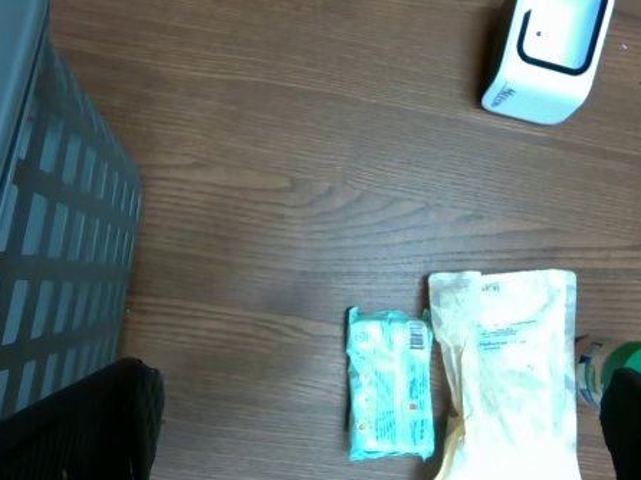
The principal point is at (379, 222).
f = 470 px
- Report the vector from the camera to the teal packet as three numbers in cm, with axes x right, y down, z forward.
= (1.1, 9.9, 40.3)
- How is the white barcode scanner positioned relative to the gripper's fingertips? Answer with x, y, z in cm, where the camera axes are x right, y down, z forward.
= (16.0, -22.3, 31.9)
